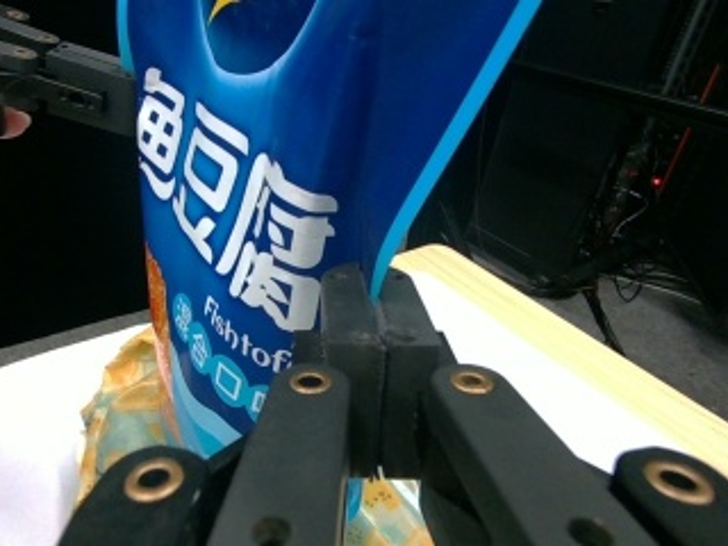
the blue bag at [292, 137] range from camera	9.9 centimeters
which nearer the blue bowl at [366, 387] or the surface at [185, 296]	not in frame
